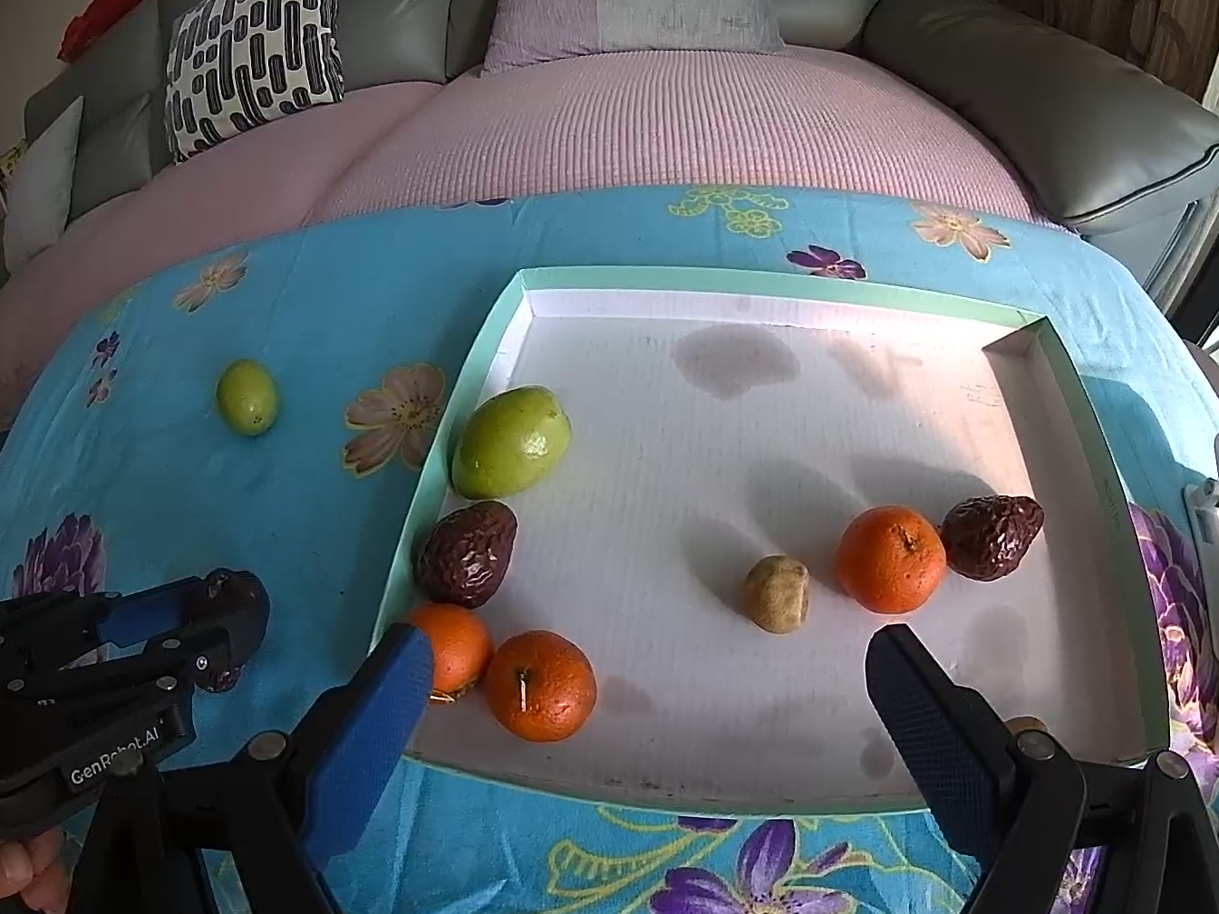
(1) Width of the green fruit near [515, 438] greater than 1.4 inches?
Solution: Yes.
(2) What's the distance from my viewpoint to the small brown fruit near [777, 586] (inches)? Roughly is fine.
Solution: 7 inches.
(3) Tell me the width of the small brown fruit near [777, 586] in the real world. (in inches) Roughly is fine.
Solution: 1 inch.
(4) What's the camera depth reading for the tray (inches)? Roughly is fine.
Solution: 10 inches.
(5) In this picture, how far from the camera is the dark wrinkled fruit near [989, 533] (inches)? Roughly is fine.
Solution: 7 inches.
